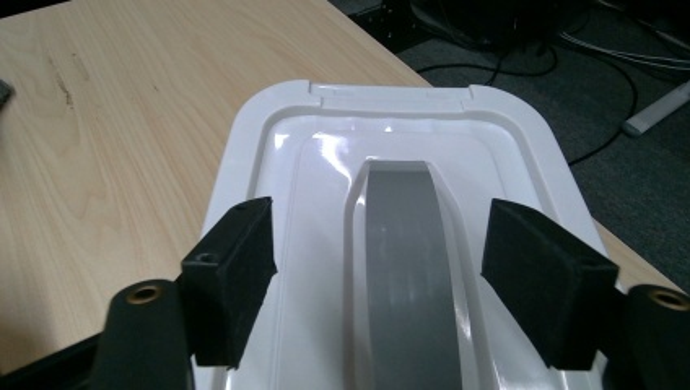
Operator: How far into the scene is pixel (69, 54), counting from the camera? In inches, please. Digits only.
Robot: 16.1
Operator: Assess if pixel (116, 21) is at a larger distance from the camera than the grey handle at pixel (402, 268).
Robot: Yes
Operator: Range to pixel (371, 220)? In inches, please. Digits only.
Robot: 4.7
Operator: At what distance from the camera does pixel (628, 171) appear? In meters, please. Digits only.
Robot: 1.262
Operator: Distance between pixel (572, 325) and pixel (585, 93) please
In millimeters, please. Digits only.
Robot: 1774
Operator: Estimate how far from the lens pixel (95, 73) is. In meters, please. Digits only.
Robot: 0.392
